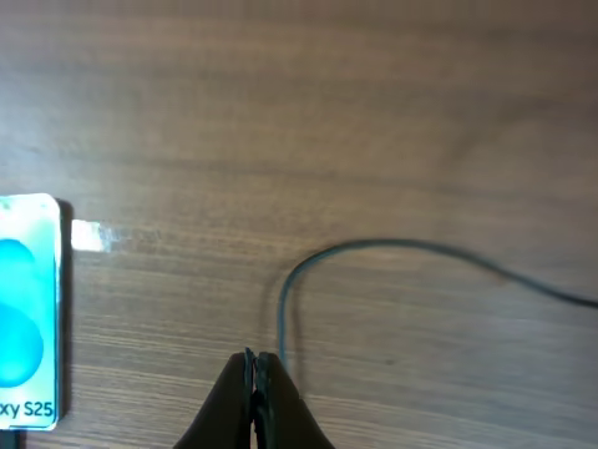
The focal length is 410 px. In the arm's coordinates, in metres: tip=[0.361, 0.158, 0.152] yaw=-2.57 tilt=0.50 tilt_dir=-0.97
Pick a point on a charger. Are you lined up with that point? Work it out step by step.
Charger: pixel (289, 281)
Spot straight below the gripper: (260, 295)
Error right in the picture ≈ 0.019 m
Error up in the picture ≈ 0.009 m
Picture right, in the arm's axes = (cos(yaw), sin(yaw)) = (cos(-2.57), sin(-2.57)) = (-0.841, -0.541)
Picture up, in the arm's axes = (-sin(yaw), cos(yaw)) = (0.541, -0.841)
Move = error right * picture right + error up * picture up = 0.019 * (-0.841, -0.541) + 0.009 * (0.541, -0.841) = (-0.011, -0.018) m
Target = tip + move = (0.361, 0.158) + (-0.011, -0.018) = (0.350, 0.140) m
Length of the move = sqrt((-0.011)^2 + (-0.018)^2) = 0.021 m
Lined up (within 0.02 m)? 0.021 >= 0.02, so no
